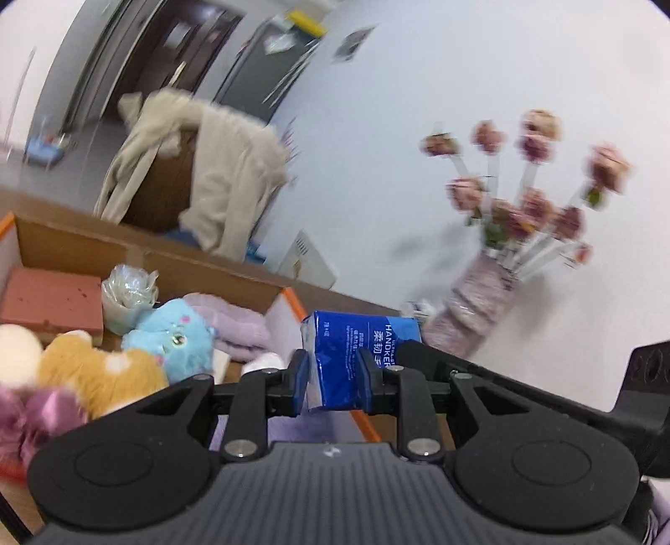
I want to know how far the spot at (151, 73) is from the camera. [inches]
115.8 in.
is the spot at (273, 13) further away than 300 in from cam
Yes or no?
no
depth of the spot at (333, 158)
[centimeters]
I'd say 145.5 cm.
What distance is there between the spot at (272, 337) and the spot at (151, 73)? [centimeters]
Roughly 447.0 cm.
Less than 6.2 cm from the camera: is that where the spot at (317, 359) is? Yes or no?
no
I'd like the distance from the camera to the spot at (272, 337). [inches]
The depth is 13.9 in.
